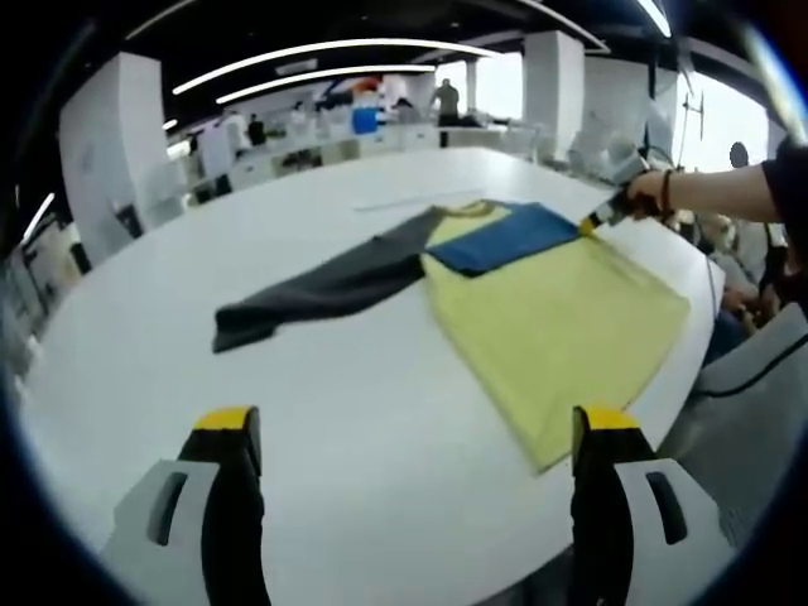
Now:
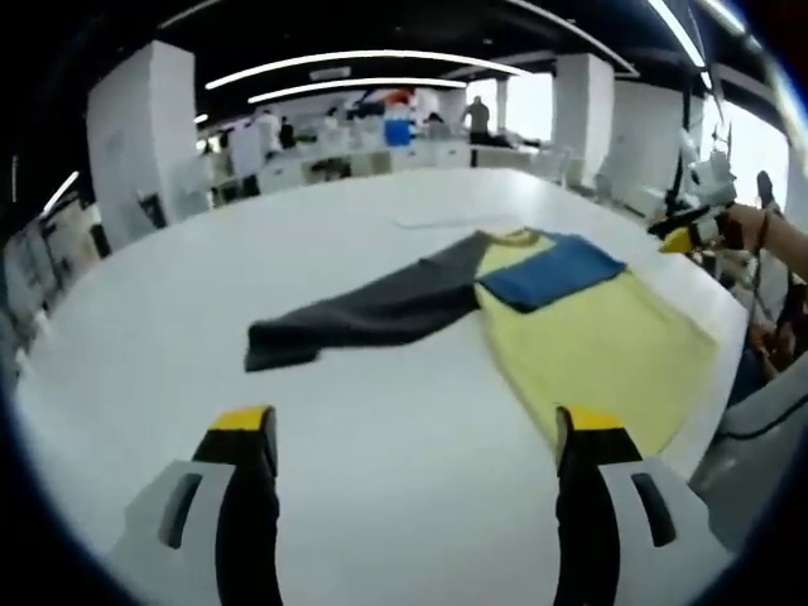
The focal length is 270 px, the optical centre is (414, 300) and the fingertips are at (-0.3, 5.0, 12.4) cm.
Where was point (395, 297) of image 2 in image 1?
[347, 272]
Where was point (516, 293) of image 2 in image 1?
[464, 260]
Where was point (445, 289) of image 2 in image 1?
[392, 261]
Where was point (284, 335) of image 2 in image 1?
[247, 315]
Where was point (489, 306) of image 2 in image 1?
[433, 273]
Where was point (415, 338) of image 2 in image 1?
[364, 308]
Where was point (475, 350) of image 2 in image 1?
[422, 317]
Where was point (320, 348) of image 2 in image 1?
[278, 324]
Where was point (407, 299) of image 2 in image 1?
[357, 273]
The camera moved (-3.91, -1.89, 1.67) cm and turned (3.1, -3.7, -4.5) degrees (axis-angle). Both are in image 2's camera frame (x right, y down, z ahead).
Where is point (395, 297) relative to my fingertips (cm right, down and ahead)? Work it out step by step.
In image 1: (347, 272)
Lens distortion: too large to triangulate
Estimated depth ~ 33.4 cm
Right of the camera = (x - centre x) * depth / focal length = (395 - 414) * 33.4 / 270 = -2.4 cm
Down from the camera = (y - centre y) * depth / focal length = (297 - 300) * 33.4 / 270 = -0.4 cm
Offset = (right, down, depth) - fingertips = (-2.4, -0.4, 33.4) - (-0.3, 5.0, 12.4) = (-2.1, -5.4, 21.0) cm
Between the fingers? no
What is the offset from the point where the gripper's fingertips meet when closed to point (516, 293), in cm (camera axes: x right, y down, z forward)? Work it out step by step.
In image 1: (464, 260)
Lens distortion: too large to triangulate
Estimated depth ~ 32.9 cm
Right of the camera ~ 13.2 cm
Down from the camera ~ -0.9 cm
Offset = (right, down, depth) - fingertips = (13.2, -0.9, 32.9) - (-0.3, 5.0, 12.4) = (13.5, -5.9, 20.5) cm
Between the fingers? no
